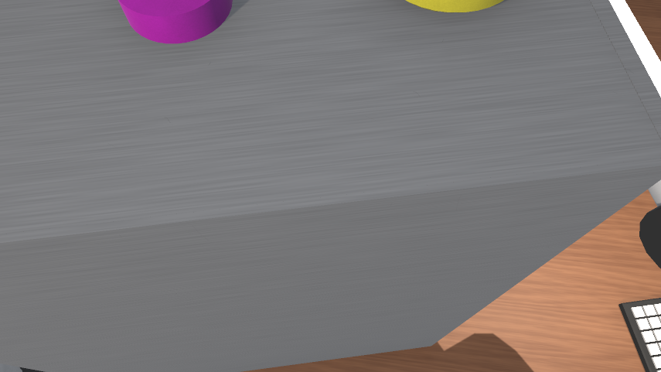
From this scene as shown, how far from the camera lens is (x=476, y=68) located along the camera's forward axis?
0.25 m

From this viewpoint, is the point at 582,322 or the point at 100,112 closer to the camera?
the point at 100,112

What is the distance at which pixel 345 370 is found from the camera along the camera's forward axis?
28.91 inches

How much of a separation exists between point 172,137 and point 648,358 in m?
0.81

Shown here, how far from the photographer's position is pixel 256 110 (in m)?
0.23

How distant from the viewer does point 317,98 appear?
9.39 inches

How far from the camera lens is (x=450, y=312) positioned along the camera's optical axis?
1.650ft

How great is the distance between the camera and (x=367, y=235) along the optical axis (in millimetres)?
256

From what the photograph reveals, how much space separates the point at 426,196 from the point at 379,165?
0.03 m

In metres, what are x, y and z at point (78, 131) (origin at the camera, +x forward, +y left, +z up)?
(0.229, 0.121, 0.026)

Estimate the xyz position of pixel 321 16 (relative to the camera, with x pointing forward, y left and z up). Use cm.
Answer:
(26.3, 0.5, 9.3)

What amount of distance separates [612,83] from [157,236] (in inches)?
9.31

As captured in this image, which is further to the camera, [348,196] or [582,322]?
[582,322]

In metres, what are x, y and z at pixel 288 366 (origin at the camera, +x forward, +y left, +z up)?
(0.736, 0.064, -0.278)

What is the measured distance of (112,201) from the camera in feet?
0.70

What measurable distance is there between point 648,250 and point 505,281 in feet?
0.52

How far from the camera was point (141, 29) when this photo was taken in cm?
24.9

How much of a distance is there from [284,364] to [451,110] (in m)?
0.59

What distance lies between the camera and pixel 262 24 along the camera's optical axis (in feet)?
0.85

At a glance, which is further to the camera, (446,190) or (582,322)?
(582,322)
